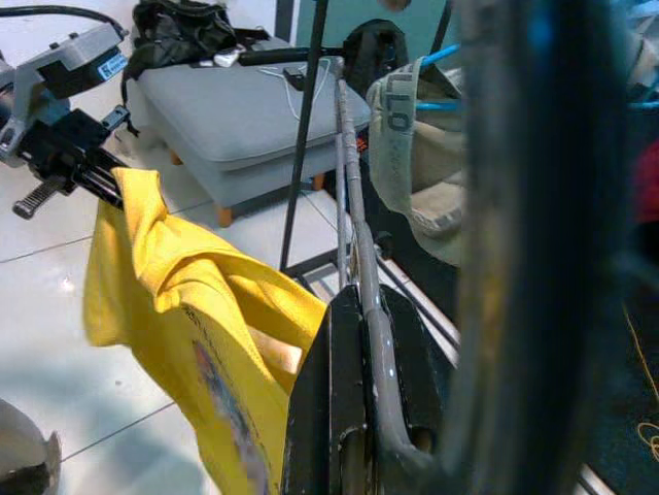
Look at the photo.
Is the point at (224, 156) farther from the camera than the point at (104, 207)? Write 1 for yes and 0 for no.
1
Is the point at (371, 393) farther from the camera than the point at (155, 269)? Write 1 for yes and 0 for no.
0
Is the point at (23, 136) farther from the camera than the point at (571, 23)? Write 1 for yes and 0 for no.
1
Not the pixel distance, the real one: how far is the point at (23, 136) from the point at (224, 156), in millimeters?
~628mm
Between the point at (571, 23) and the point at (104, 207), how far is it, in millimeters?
It's about 359mm.
